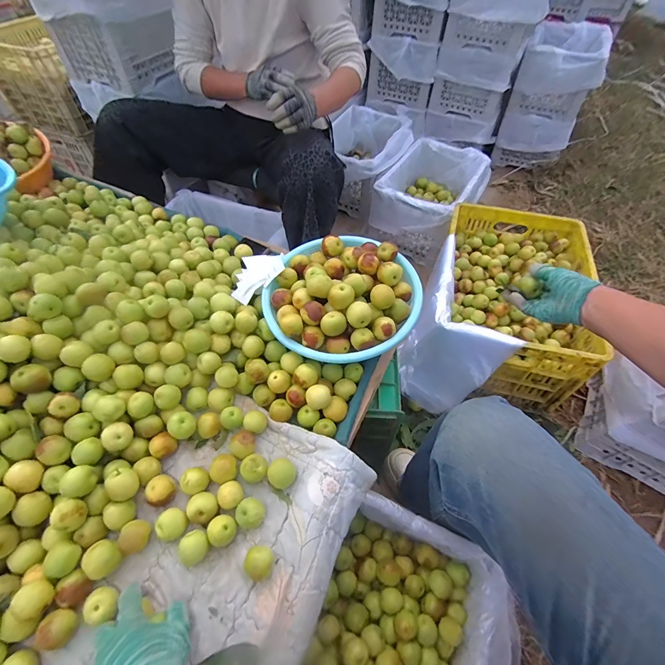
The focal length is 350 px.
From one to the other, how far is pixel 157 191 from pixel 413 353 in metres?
0.945

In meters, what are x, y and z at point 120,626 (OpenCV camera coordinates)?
(-0.216, 0.301, 0.357)

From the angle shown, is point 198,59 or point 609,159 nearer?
point 198,59

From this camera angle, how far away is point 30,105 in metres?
1.201

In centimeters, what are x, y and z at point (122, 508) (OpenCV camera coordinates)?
(-26.7, 22.3, 44.2)

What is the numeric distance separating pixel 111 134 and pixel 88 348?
0.782 meters

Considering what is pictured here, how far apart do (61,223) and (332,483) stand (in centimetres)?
75.8

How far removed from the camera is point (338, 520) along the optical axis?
467 millimetres

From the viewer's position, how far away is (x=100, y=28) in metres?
0.924

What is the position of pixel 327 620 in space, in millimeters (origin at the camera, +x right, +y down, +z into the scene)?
(-8, 454, 551)

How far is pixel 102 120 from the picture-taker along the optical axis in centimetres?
94.7

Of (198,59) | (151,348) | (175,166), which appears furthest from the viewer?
(175,166)

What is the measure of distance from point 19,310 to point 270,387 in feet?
1.274

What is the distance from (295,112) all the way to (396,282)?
1.454 ft

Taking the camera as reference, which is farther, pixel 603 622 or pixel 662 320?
pixel 662 320

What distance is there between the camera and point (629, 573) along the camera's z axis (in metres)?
0.339

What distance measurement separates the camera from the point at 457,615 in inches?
21.58

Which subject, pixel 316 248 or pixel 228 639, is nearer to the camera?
pixel 228 639

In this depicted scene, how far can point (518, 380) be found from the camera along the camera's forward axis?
0.847m

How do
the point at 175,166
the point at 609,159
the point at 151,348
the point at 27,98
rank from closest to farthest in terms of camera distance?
the point at 151,348 < the point at 175,166 < the point at 27,98 < the point at 609,159

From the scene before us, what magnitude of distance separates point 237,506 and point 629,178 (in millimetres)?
1889

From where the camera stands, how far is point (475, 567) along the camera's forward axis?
21.57 inches

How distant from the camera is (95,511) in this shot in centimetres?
44.0
